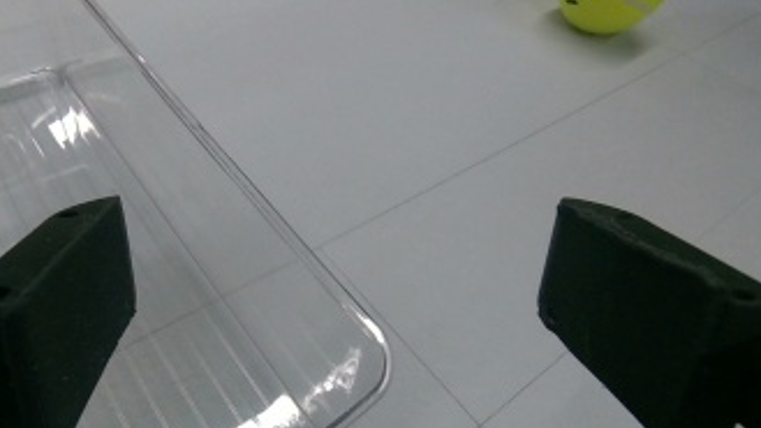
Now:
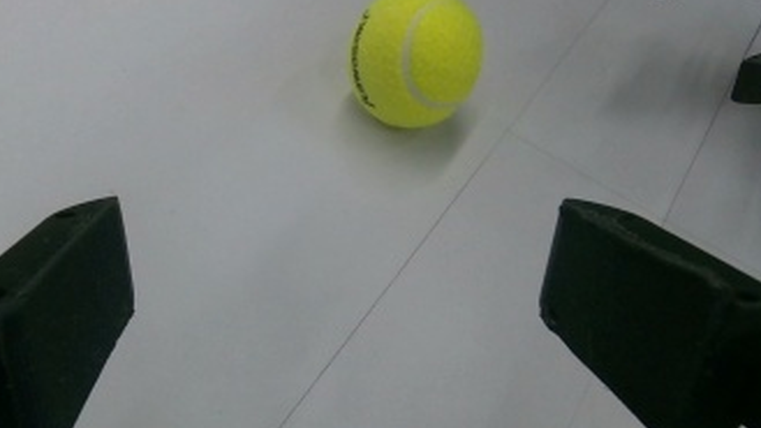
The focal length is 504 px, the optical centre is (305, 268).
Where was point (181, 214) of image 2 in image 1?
[416, 44]
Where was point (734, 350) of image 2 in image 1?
on the gripper
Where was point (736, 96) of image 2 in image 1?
out of view
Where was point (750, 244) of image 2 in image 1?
out of view
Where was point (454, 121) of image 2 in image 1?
[636, 41]
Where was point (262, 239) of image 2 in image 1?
[475, 68]
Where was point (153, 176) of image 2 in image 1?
[398, 23]
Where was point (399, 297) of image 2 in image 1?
[580, 120]
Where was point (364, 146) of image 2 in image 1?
[559, 40]
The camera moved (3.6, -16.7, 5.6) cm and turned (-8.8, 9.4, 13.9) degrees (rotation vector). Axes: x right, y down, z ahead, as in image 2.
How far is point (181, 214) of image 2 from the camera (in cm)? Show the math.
In image 1: (416, 44)
Lens distortion: small
Without the rotation = (416, 44) rotated by (8.8, -9.4, -13.9) degrees = (268, -64)
Shift in y = -64 - 214 = -278 px
Pixels from centre = -64 - 268 = -332 px
Depth = (focal length * move down - pixels from centre * move ahead) / shift = (504 * (-16.7) - (-332) * 5.6) / (-278) = (-8416.8 - (-1859.2)) / (-278) = -6557.6 / (-278) = 23.6 cm
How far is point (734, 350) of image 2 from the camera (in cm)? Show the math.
In image 1: it moves with the camera, so can't triangulate
Estimated depth: about 6.6 cm
